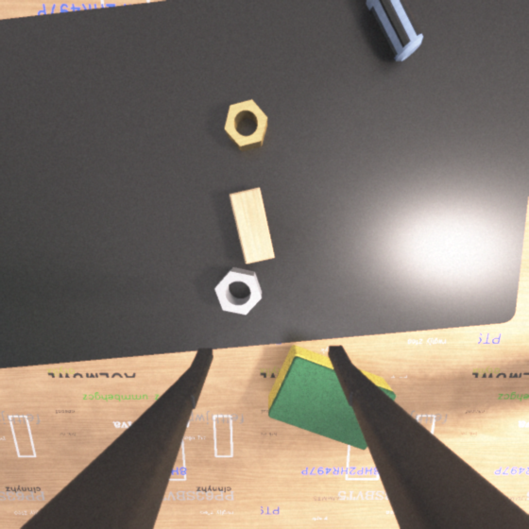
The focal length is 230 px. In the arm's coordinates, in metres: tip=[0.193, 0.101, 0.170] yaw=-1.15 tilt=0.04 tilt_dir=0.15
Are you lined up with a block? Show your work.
Block: pixel (251, 225)
Going straight down, the gripper lands at: (267, 292)
Error right in the image ≈ -0.012 m
Error up in the image ≈ 0.069 m
Image right, in the arm's axes = (cos(yaw), sin(yaw)) = (cos(-1.15), sin(-1.15)) = (0.408, -0.913)
Image up, in the arm's axes = (-sin(yaw), cos(yaw)) = (0.913, 0.408)
Move = error right × image right + error up × image up = -0.012 × (0.408, -0.913) + 0.069 × (0.913, 0.408) = (0.058, 0.039) m
New position = tip + move = (0.193, 0.101) + (0.058, 0.039) = (0.251, 0.140) m
Distance to move = √(0.058² + 0.039²) = 0.070 m
Lined up (within 0.02 m)? 0.070 ≥ 0.02, so no
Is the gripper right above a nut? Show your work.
Nut: pixel (234, 301)
Going straight down, the gripper lands at: (267, 292)
Error right in the image ≈ -0.033 m
Error up in the image ≈ -0.004 m
Image right, in the arm's axes = (cos(yaw), sin(yaw)) = (cos(-1.15), sin(-1.15)) = (0.408, -0.913)
Image up, in the arm's axes = (-sin(yaw), cos(yaw)) = (0.913, 0.408)
Move = error right × image right + error up × image up = -0.033 × (0.408, -0.913) + (-0.004) × (0.913, 0.408) = (-0.017, 0.028) m
New position = tip + move = (0.193, 0.101) + (-0.017, 0.028) = (0.176, 0.129) m
Distance to move = √((-0.017)² + 0.028²) = 0.033 m
Lined up (within 0.02 m)? 0.033 ≥ 0.02, so no
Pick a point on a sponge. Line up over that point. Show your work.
Sponge: pixel (316, 398)
Going straight down, the gripper lands at: (267, 292)
Error right in the image ≈ 0.047 m
Error up in the image ≈ -0.104 m
Image right, in the arm's axes = (cos(yaw), sin(yaw)) = (cos(-1.15), sin(-1.15)) = (0.408, -0.913)
Image up, in the arm's axes = (-sin(yaw), cos(yaw)) = (0.913, 0.408)
Move = error right × image right + error up × image up = 0.047 × (0.408, -0.913) + (-0.104) × (0.913, 0.408) = (-0.076, -0.085) m
New position = tip + move = (0.193, 0.101) + (-0.076, -0.085) = (0.117, 0.016) m
Distance to move = √((-0.076)² + (-0.085)²) = 0.114 m
Already lined up (within 0.02 m)? 0.114 ≥ 0.02, so no
